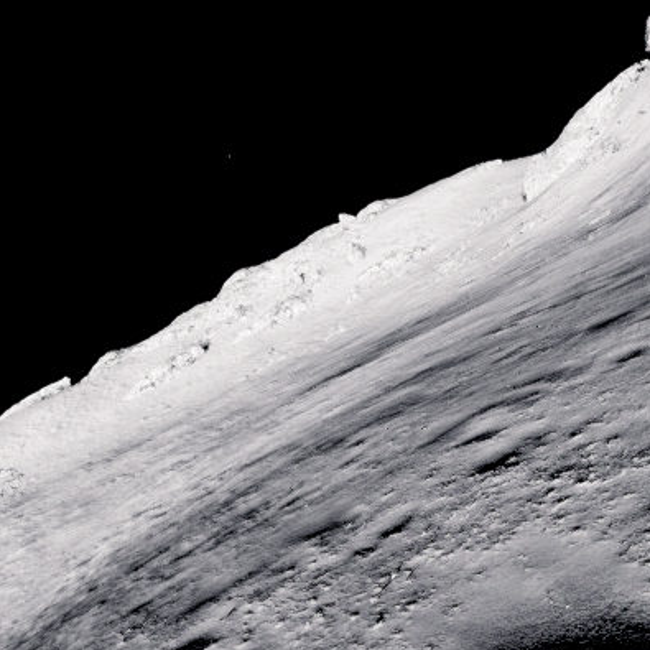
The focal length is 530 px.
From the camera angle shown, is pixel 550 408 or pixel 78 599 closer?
pixel 550 408

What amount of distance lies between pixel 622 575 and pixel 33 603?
2541 cm

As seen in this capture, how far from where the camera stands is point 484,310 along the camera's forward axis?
76.0ft

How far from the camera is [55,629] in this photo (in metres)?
10.6

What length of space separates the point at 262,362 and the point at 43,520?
1079 inches

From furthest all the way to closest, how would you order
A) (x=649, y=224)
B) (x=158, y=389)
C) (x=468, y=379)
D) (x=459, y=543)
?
(x=158, y=389), (x=649, y=224), (x=468, y=379), (x=459, y=543)

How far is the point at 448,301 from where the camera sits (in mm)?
40541

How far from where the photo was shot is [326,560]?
5.37 metres

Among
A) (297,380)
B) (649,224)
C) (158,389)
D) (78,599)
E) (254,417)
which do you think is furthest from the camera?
(158,389)

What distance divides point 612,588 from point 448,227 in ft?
210

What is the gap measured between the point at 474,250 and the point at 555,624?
53326mm

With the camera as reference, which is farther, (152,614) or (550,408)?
(152,614)

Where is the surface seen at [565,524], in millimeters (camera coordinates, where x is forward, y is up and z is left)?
(3822, -1524, -1837)

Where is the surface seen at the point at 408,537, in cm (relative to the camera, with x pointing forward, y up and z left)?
(494, -209, -83)

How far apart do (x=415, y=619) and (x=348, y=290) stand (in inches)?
2464

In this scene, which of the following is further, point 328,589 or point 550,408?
point 550,408

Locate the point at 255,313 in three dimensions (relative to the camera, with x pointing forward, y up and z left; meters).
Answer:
(75.29, 1.30, 9.64)

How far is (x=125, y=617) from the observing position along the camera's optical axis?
24.8 ft

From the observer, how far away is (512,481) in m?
4.99

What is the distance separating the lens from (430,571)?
413 cm

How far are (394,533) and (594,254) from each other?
73.7 feet

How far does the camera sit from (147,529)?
18.9 m

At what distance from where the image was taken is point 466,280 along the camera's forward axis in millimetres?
45489
